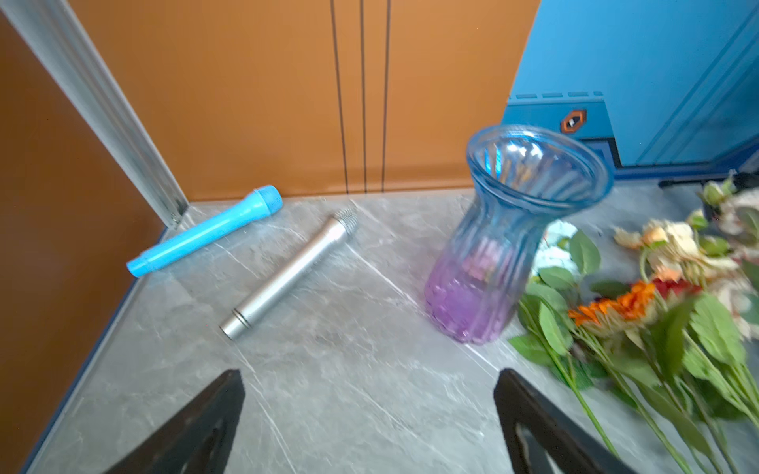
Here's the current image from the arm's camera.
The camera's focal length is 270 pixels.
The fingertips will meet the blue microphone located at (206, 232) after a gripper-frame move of 26.0 cm left, 10.0 cm down and 31.2 cm forward.
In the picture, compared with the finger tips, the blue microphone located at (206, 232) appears higher.
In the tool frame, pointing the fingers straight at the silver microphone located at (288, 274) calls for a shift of 11.3 cm left and 12.3 cm down.
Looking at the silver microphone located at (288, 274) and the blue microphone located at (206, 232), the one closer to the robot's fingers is the silver microphone.
